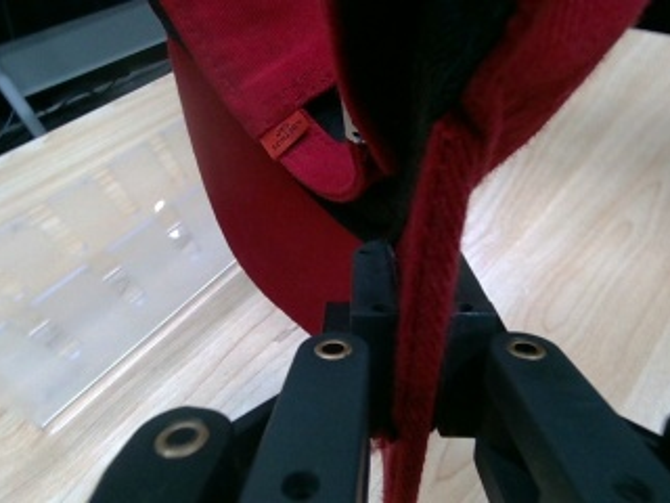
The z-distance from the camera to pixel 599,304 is 11.1 in.
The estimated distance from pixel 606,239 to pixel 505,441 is 11.8 in.
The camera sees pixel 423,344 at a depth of 2.9 in.
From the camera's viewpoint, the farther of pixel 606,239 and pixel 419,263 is pixel 606,239.
